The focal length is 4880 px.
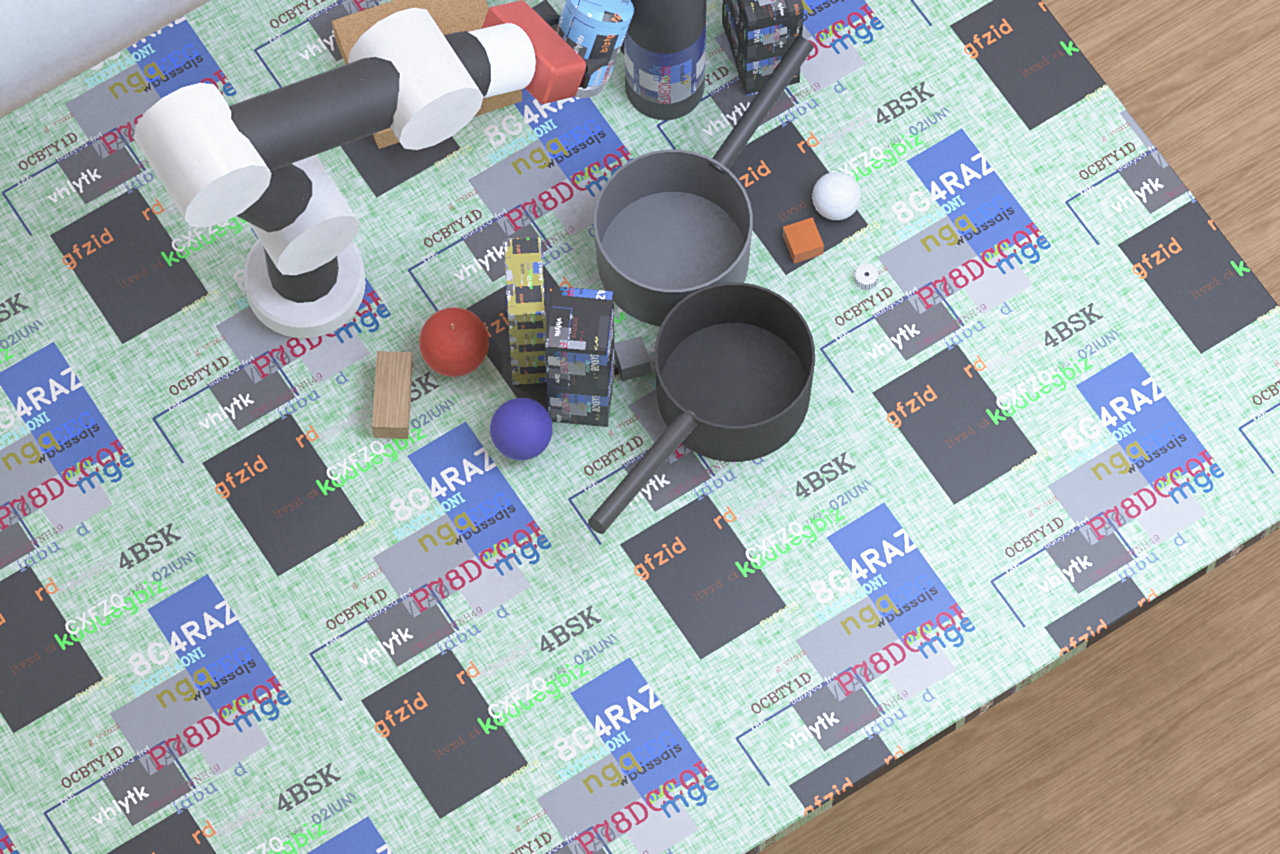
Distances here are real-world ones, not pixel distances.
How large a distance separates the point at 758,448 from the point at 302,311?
512 millimetres

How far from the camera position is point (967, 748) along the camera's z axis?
233.70 inches

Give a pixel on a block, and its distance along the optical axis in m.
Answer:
(392,395), 5.196 m

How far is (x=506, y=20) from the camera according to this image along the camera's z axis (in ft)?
16.700

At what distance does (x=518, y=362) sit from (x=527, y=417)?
6.9 cm

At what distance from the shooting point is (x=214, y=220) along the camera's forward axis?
4.907m

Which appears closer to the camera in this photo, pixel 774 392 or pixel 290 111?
pixel 290 111

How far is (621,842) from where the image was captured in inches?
197.85

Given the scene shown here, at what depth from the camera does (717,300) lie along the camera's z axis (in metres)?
5.205

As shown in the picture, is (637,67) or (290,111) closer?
(290,111)

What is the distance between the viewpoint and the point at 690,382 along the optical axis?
5230 mm

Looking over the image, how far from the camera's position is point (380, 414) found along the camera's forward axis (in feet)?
17.018

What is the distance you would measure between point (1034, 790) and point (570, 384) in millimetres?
1081

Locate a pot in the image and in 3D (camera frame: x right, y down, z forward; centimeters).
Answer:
(682,215), at (4.6, -23.0, 531.0)

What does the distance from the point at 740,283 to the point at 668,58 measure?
260mm

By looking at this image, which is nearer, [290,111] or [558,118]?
[290,111]

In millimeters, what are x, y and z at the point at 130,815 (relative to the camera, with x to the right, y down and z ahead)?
(-526, 401, 5039)

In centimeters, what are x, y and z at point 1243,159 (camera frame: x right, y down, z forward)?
(77.4, -34.3, 625.7)

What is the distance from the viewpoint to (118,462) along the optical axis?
519.9 cm
